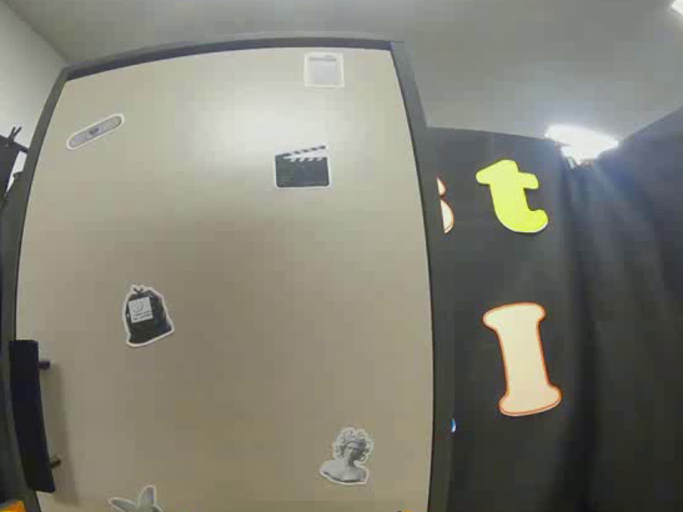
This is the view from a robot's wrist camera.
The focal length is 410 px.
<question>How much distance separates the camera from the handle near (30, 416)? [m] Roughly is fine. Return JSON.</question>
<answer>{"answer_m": 0.23}</answer>
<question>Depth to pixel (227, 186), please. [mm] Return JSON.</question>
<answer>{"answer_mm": 328}</answer>
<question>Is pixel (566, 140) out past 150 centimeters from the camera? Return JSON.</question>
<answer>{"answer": false}</answer>
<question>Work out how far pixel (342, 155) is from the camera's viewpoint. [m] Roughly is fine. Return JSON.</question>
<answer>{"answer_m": 0.34}</answer>
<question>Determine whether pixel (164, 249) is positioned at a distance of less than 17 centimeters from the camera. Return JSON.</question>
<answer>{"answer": false}</answer>
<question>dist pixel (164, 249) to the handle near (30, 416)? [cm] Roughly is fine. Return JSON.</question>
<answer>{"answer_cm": 20}</answer>
